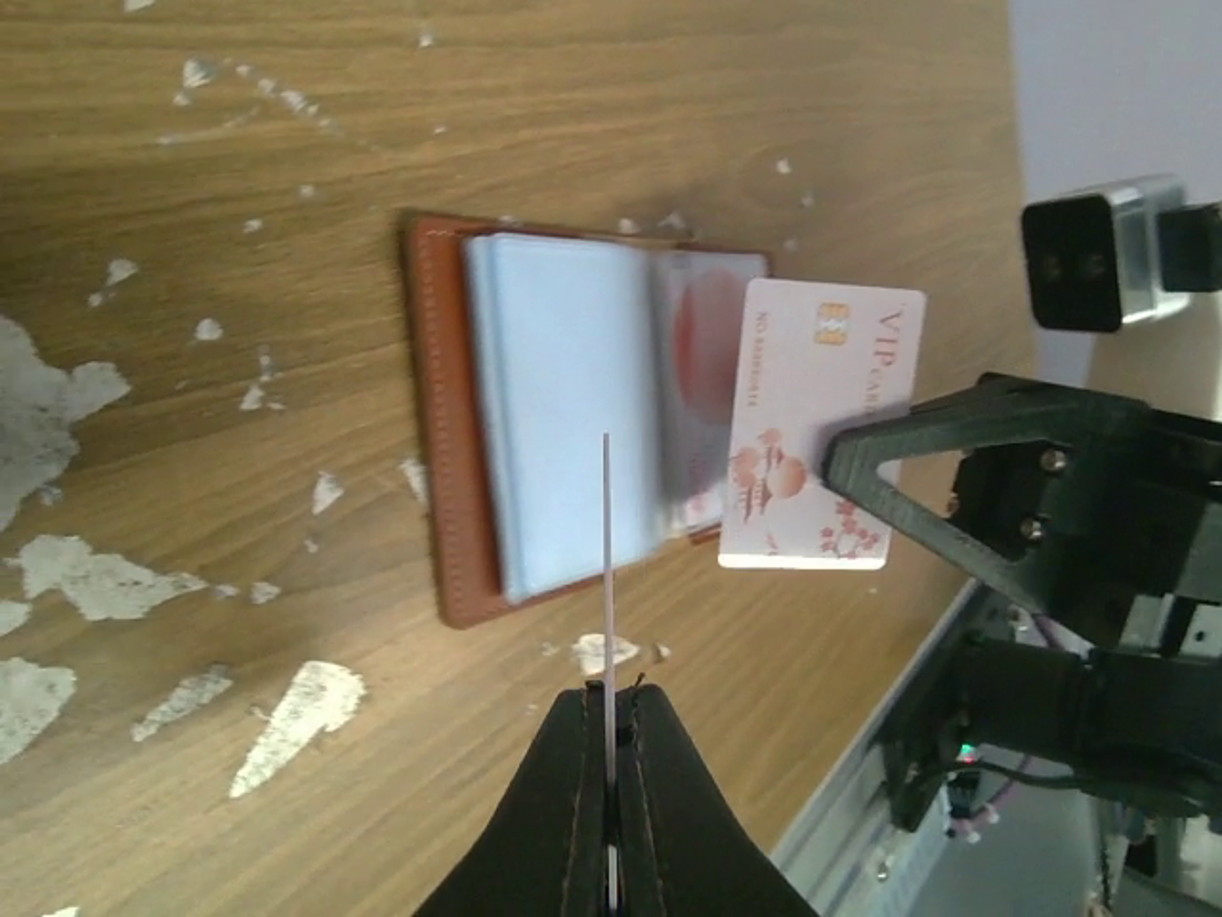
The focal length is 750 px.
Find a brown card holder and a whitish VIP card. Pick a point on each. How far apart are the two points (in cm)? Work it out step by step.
Brown card holder: pixel (464, 554), depth ≈ 19.6 cm
Whitish VIP card: pixel (829, 352), depth ≈ 21.2 cm
Offset across the image ≈ 11.4 cm
Depth offset = 21.2 - 19.6 = 1.6 cm
Distance = sqrt(offset across the image^2 + depth offset^2) = sqrt(11.4^2 + 1.6^2) = 11.5 cm
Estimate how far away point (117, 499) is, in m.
0.14
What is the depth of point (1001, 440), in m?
0.21
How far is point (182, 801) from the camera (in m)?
0.15
